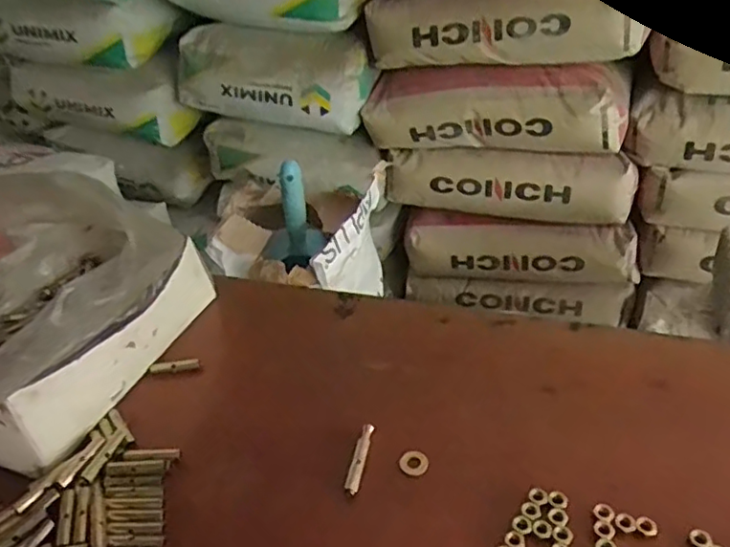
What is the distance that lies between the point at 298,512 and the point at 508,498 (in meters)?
0.12

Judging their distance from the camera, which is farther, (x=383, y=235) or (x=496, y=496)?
(x=383, y=235)

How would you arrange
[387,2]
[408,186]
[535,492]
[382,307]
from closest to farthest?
[535,492] < [382,307] < [387,2] < [408,186]

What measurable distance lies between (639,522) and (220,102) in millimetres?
993

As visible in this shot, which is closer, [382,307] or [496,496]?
[496,496]

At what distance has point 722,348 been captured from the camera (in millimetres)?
417

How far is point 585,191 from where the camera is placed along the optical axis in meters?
0.98

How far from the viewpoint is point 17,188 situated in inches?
16.75

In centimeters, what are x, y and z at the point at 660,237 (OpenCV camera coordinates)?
(49.1, -6.0, 102.2)

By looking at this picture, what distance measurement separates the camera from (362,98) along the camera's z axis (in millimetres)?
1040

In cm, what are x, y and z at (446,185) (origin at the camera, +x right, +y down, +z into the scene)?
(13.6, -14.8, 103.2)

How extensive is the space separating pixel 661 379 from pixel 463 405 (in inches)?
5.12

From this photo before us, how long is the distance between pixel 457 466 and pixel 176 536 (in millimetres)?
165

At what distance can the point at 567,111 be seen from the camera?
89.7 centimetres

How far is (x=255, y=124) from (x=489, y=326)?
2.458 ft

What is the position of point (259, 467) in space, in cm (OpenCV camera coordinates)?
(-6.5, 11.9, 37.9)

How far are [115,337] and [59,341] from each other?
0.05 m

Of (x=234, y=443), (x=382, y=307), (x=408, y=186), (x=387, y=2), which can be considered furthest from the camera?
(x=408, y=186)

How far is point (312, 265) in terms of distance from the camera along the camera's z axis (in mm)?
675

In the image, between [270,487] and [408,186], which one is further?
[408,186]

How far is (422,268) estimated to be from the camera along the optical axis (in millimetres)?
1161

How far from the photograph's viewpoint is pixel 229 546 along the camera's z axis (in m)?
0.34

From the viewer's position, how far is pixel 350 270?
2.354 feet
